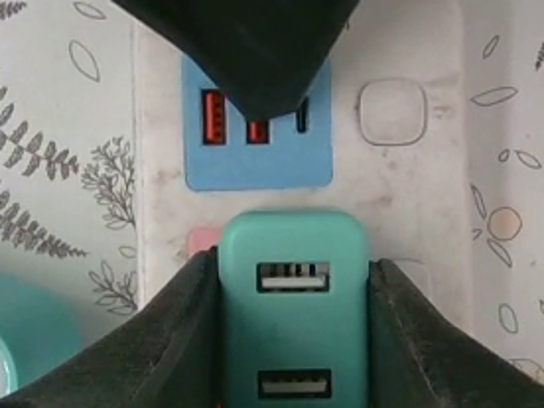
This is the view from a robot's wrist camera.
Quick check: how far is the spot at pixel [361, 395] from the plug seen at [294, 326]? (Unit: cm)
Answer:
1.6
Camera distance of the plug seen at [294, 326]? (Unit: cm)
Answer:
13.1
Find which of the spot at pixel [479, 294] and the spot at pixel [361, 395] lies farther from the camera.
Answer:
spot at pixel [479, 294]
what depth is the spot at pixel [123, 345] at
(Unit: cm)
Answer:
9.8
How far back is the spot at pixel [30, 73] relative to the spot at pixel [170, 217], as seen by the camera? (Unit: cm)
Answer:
2.9
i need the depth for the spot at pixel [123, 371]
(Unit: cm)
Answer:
9.0
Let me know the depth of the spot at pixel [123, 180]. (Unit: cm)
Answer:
20.8
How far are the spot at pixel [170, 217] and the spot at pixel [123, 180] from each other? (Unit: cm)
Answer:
3.5
